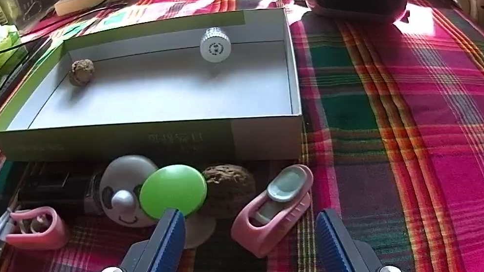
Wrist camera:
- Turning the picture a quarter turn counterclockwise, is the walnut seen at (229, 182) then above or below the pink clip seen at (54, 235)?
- Above
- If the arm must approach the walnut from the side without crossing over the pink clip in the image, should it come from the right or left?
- Right
